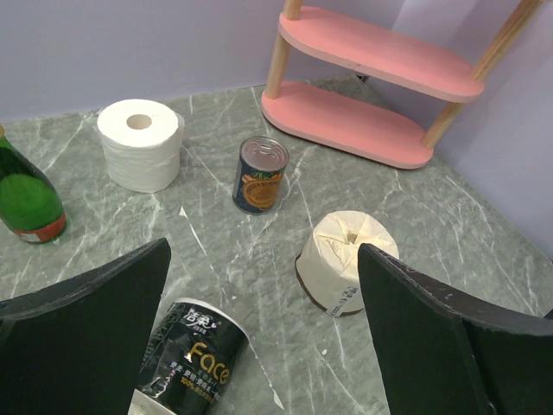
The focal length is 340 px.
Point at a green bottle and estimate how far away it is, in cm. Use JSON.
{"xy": [31, 207], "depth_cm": 40.2}
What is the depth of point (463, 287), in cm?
56.6
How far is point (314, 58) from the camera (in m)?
0.83
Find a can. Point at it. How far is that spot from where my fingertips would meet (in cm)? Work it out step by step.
Where the fingertips would meet: at (261, 249), depth: about 14.9 cm
Can: at (263, 157), depth: about 49.8 cm
Forward = object depth - fingertip depth = 49.8 - 14.9 = 34.9 cm
Right of the fingertips: about -1.1 cm
Down from the fingertips: about -9.4 cm
Distance = sqrt(forward^2 + right^2 + down^2) = sqrt(34.9^2 + (-1.1)^2 + (-9.4)^2) = 36.2 cm
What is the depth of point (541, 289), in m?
0.60
